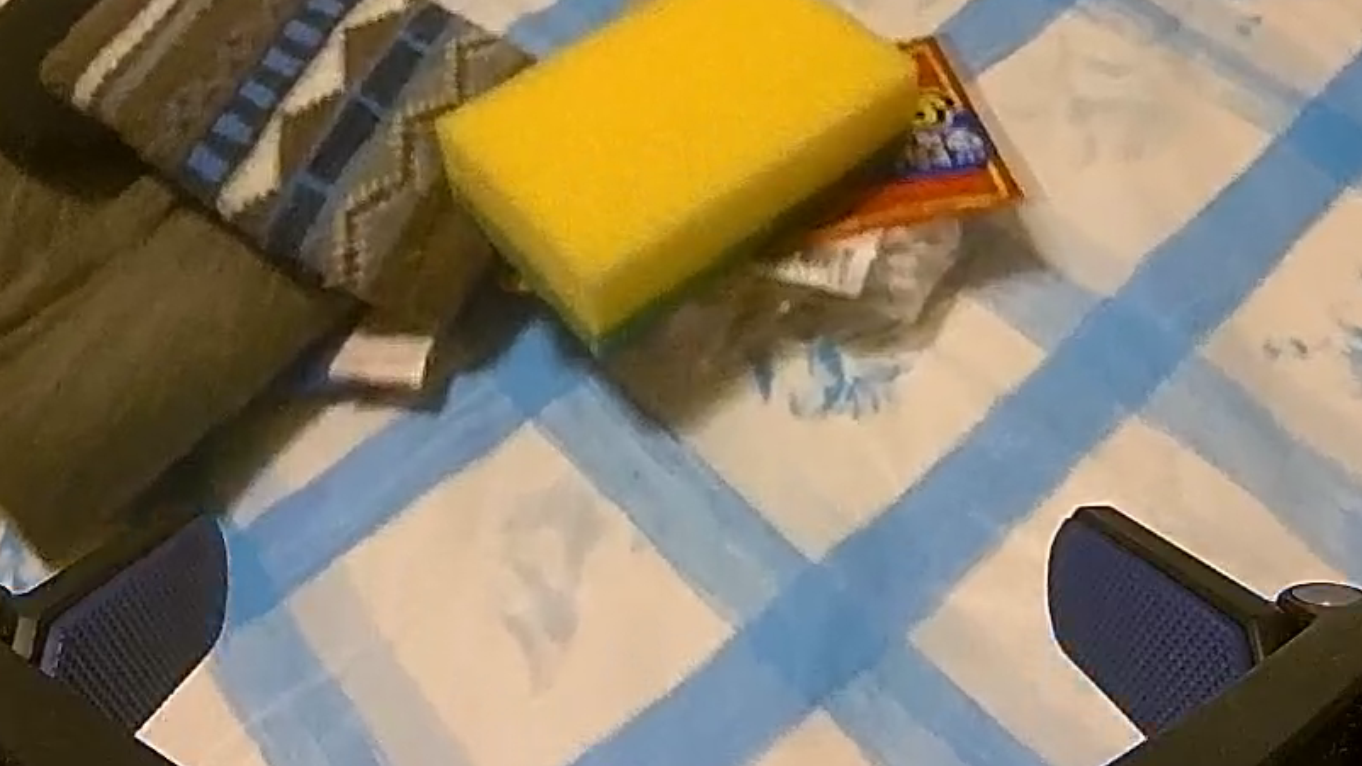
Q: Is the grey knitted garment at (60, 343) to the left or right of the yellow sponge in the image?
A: left
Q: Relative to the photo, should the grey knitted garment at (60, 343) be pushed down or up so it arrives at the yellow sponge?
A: up
